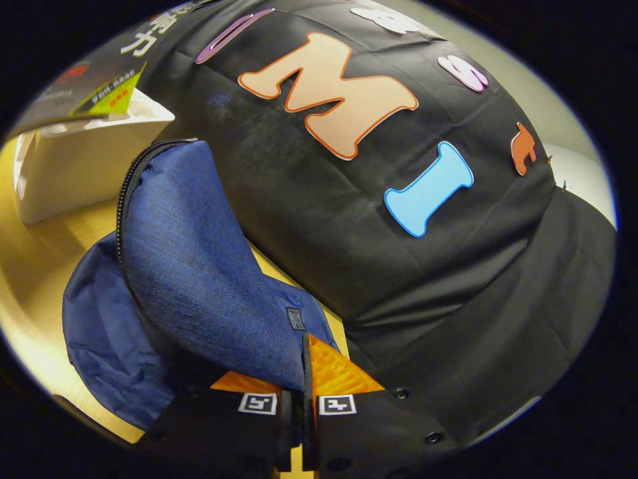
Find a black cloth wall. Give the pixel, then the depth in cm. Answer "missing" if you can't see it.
x=379, y=253, 59.0 cm
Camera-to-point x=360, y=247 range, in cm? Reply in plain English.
Estimated at 58.1 cm.
